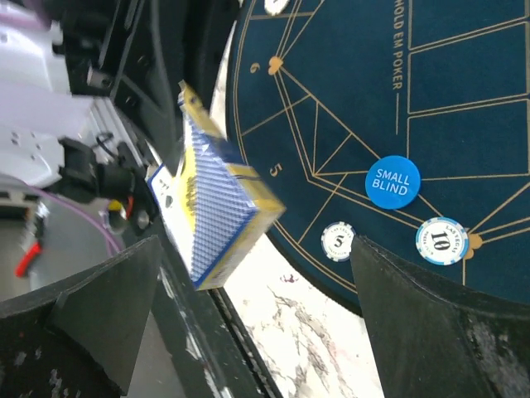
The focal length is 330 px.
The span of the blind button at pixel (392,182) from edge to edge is 5 cm.
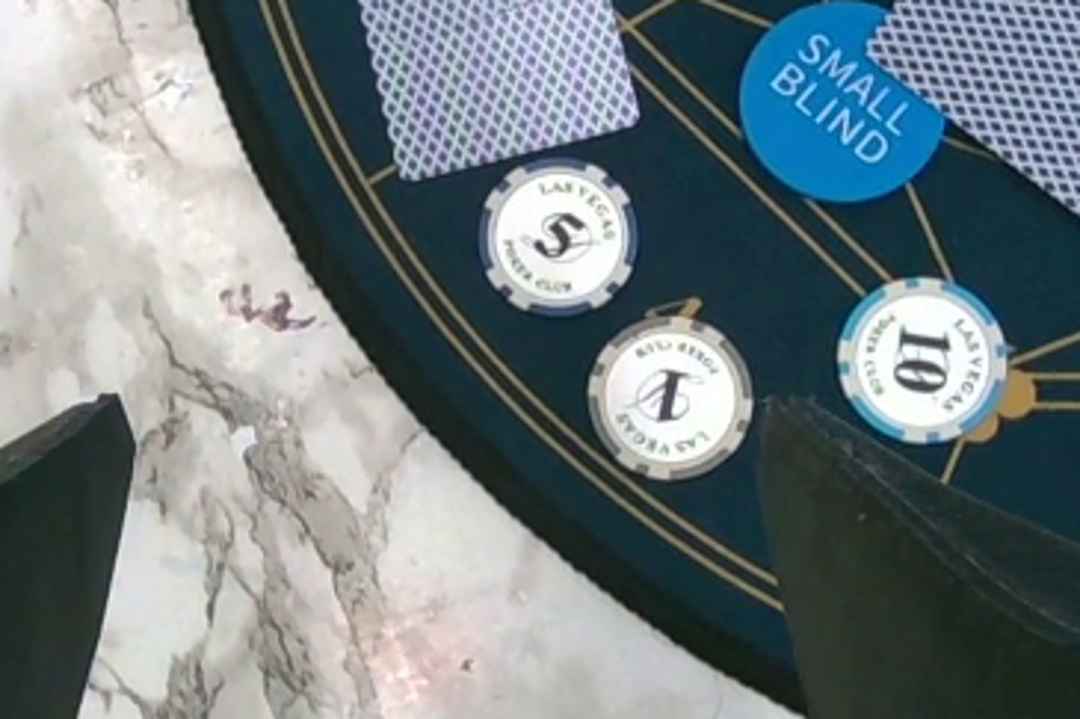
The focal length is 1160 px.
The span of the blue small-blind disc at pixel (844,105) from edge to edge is 4 cm.
